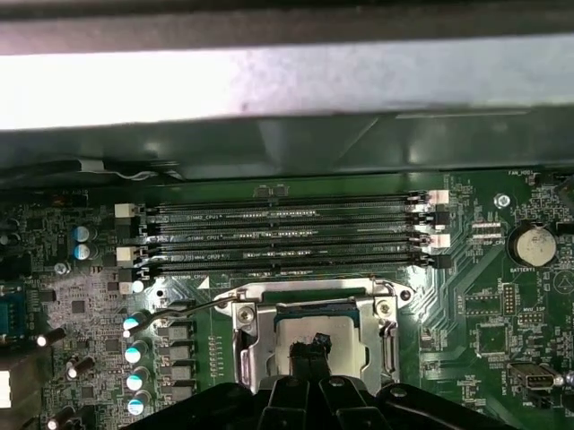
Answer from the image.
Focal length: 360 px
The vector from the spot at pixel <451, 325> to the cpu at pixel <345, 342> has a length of 6 centimetres.
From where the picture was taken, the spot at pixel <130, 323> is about 18 centimetres away.
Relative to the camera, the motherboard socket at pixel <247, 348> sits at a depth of 18 centimetres.
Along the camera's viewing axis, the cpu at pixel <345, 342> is 18 centimetres out.
